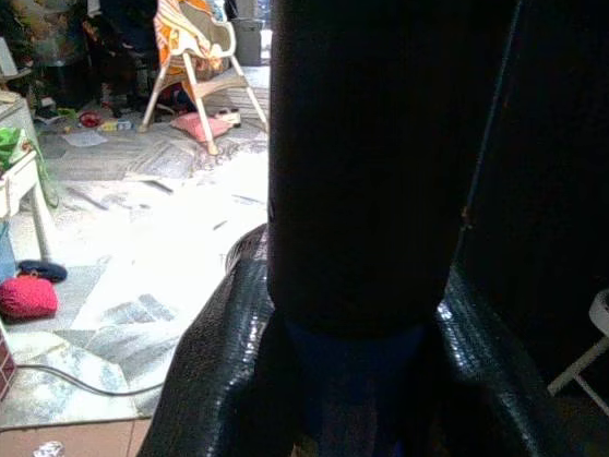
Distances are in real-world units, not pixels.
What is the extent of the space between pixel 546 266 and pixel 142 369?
982 mm

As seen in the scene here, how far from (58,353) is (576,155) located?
129.7cm

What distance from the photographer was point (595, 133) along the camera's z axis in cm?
81.5

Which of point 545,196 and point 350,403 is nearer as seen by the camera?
point 350,403

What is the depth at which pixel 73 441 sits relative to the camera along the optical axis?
3.174 feet

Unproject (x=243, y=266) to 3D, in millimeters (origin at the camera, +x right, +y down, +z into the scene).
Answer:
(-10, 6, 70)

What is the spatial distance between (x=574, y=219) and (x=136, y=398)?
104.1cm

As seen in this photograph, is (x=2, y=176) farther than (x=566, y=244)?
Yes

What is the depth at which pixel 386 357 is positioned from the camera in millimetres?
63

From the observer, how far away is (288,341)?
6.5cm

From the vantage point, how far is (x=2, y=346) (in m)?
1.051

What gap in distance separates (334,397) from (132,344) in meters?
1.271

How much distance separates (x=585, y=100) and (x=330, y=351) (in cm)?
91.5

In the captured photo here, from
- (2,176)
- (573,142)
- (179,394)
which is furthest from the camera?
(2,176)

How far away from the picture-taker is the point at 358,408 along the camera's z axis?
0.222 feet

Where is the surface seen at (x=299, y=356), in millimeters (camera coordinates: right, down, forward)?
(-1, 19, 65)

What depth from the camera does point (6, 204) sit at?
45.23 inches

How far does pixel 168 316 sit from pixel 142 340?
10.8 cm

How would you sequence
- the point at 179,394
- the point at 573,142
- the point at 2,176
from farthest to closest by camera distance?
the point at 2,176 → the point at 573,142 → the point at 179,394

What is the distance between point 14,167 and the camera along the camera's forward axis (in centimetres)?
120.7

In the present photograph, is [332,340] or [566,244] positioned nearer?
[332,340]

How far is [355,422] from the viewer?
0.070m

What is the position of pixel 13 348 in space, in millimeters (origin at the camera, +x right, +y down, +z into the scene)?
(-780, 322, 1177)
